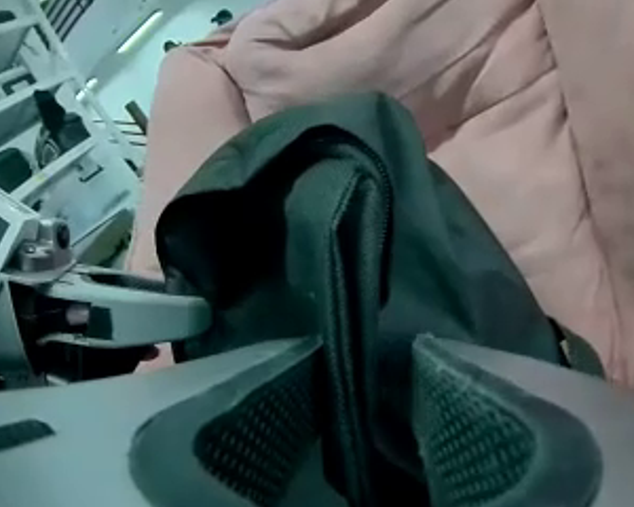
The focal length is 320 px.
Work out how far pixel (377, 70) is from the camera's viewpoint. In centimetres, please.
About 26.4 centimetres from the camera.
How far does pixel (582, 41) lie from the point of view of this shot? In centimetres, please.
Around 14.7 centimetres.
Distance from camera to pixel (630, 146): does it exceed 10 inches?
no
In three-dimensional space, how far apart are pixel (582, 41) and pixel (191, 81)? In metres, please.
Looks like 0.454 metres.
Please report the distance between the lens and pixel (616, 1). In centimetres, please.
Depth: 10.7 centimetres.
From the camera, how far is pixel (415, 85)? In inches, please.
Looks like 10.2 inches.
